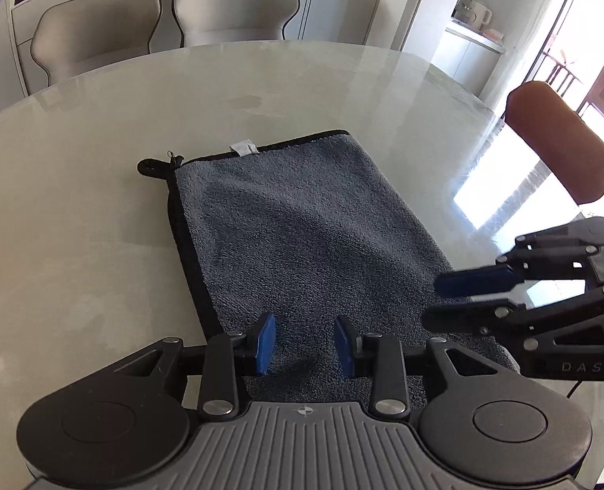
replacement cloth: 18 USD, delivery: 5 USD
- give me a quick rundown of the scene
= A dark grey cloth with black edging lies on a pale, shiny table, with an open black gripper with blue-tipped fingers in the foreground. Part of another black gripper comes in from the right. Chairs stand around the table, and there's a white counter and a bright window area in the background.
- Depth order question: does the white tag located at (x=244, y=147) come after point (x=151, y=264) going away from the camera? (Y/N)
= Y.
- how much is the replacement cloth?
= The replacement cloth is 18 USD.
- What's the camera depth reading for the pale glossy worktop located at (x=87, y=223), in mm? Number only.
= 194
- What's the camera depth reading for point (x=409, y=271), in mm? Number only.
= 211
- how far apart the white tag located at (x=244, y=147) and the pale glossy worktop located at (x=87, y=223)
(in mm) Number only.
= 153
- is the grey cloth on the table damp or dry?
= Can't tell from the photo whether the cloth is damp or dry.
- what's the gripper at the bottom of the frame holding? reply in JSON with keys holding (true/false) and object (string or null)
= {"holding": false, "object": null}
